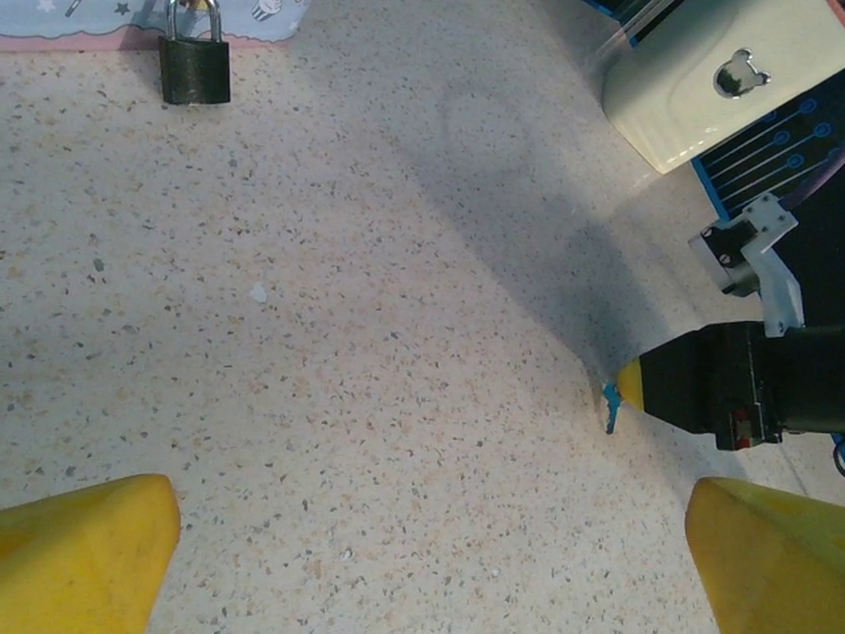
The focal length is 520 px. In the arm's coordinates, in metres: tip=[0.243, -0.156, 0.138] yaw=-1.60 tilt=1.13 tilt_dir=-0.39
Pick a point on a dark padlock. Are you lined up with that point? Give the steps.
Dark padlock: pixel (194, 65)
Where the gripper would land, going straight down: (216, 558)
Gap right in the image ≈ -0.061 m
Gap up in the image ≈ 0.202 m
Image right, in the arm's axes = (cos(yaw), sin(yaw)) = (cos(-1.60), sin(-1.60)) = (-0.029, -1.000)
Image up, in the arm's axes = (-sin(yaw), cos(yaw)) = (1.000, -0.029)
Move = gap right × image right + gap up × image up = -0.061 × (-0.029, -1.000) + 0.202 × (1.000, -0.029) = (0.204, 0.055) m
Target = tip + move = (0.243, -0.156) + (0.204, 0.055) = (0.447, -0.101) m
Length of the move = √(0.204² + 0.055²) = 0.211 m
Lined up (within 0.02 m)? 0.211 ≥ 0.02, so no
